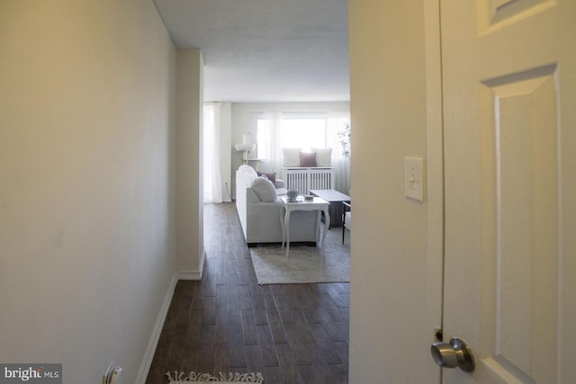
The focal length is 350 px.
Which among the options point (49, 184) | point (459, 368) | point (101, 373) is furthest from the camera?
point (101, 373)

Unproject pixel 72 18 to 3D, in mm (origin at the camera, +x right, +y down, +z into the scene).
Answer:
(-666, -536, 1092)

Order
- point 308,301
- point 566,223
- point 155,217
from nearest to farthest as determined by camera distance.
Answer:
point 566,223, point 155,217, point 308,301

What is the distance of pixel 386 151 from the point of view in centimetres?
111

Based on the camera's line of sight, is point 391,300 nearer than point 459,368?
No

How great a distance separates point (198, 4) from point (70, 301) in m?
2.20

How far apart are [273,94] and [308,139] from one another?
2071mm

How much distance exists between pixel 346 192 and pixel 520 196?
322 inches

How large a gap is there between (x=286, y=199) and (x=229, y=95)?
3413mm

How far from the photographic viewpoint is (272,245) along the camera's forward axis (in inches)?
188

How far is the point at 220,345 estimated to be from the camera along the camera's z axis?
235cm

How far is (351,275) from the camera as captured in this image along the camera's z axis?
1.48 meters

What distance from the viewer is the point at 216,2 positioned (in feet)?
8.16

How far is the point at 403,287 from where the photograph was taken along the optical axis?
101 cm

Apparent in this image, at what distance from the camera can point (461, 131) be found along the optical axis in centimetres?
71

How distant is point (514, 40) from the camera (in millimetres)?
574

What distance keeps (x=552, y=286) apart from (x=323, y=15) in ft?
8.94

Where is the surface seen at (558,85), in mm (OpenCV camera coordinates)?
(383, -150, 500)

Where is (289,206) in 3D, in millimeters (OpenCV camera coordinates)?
(17, 178, 4379)

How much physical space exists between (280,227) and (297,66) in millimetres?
2093

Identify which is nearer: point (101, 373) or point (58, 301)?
point (58, 301)

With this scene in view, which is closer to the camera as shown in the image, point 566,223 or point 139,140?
point 566,223

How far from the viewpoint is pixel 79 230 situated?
3.76ft
